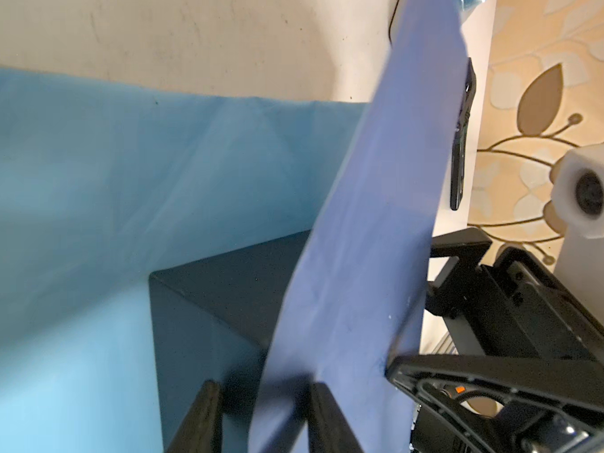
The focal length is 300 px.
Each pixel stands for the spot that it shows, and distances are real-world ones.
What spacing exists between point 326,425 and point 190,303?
56 millimetres

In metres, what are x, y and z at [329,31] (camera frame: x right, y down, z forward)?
(0.016, -0.117, 0.197)

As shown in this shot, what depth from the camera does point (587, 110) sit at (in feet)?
1.855

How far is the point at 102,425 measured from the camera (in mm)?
113

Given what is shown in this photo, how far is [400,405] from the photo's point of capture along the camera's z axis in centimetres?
17.8

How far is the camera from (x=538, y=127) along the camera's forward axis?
1.977 feet

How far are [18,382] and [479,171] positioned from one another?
74.7 cm

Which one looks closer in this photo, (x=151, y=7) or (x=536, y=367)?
(x=151, y=7)

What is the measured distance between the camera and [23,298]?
0.287 feet

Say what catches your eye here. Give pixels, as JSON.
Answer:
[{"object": "gift box", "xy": [204, 297]}]

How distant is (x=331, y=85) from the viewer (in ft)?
0.678

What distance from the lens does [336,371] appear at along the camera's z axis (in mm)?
112

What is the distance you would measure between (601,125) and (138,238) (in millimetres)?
727

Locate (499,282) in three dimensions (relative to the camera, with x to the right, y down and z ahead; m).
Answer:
(0.131, 0.036, 0.218)

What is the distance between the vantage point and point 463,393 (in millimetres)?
164

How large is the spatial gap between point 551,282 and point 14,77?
268mm

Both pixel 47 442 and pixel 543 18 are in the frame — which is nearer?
pixel 47 442

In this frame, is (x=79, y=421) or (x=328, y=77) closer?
(x=79, y=421)
